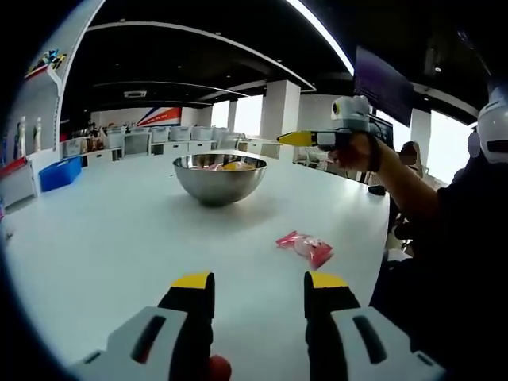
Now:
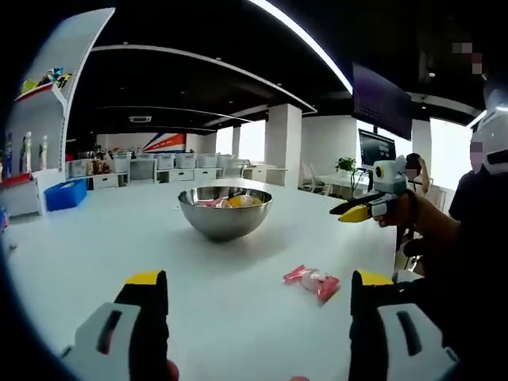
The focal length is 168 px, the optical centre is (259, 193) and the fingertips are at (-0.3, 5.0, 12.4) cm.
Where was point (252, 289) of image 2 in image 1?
[245, 252]
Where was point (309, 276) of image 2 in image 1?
[303, 241]
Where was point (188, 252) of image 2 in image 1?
[183, 218]
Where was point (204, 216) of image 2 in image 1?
[199, 179]
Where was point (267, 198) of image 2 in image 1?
[261, 164]
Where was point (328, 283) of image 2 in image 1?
[321, 249]
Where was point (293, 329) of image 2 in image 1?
[286, 293]
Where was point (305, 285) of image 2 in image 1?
[298, 250]
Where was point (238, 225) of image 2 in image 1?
[232, 189]
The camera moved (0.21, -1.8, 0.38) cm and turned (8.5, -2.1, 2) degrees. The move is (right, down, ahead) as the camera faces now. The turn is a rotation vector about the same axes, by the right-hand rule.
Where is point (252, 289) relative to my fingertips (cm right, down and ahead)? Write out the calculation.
In image 1: (245, 252)
Lens distortion: too large to triangulate
Depth ~ 20.2 cm
Right of the camera ~ -1.0 cm
Down from the camera ~ 13.1 cm
From the fingertips = (right, down, depth) - fingertips = (-1.0, 13.1, 20.2) - (-0.3, 5.0, 12.4) = (-0.7, 8.1, 7.8) cm
Is that point where the fingertips would close? no
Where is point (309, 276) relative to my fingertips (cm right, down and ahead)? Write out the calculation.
In image 1: (303, 241)
Lens distortion: too large to triangulate
Depth ~ 20.4 cm
Right of the camera ~ 7.0 cm
Down from the camera ~ 11.5 cm
From the fingertips = (right, down, depth) - fingertips = (7.0, 11.5, 20.4) - (-0.3, 5.0, 12.4) = (7.3, 6.5, 8.0) cm
Is that point where the fingertips would close? no
